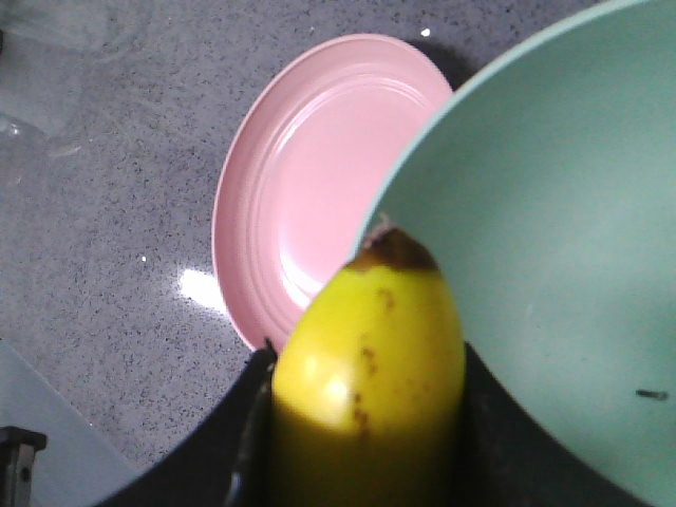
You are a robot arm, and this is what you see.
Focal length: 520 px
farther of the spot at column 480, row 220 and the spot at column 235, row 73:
the spot at column 235, row 73
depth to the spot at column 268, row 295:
13.6 inches
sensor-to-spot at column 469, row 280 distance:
8.3 inches
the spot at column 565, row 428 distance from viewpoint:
7.9 inches
